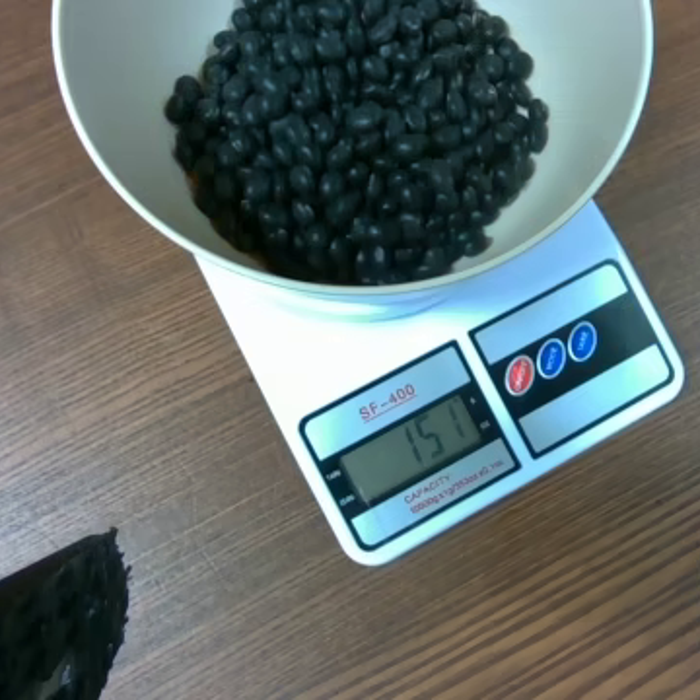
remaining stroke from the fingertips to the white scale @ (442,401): 139 mm
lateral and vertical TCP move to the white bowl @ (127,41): 98 mm left / 73 mm up
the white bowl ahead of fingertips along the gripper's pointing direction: 152 mm
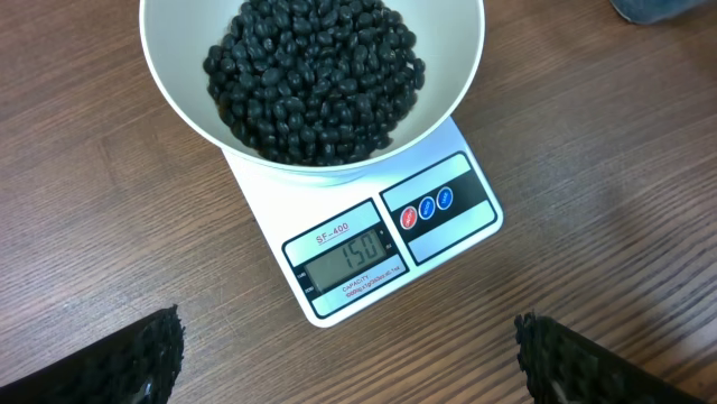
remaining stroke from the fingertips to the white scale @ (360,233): 138 mm
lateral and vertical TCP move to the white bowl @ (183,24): 98 mm left / 73 mm up
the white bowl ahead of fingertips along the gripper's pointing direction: 153 mm
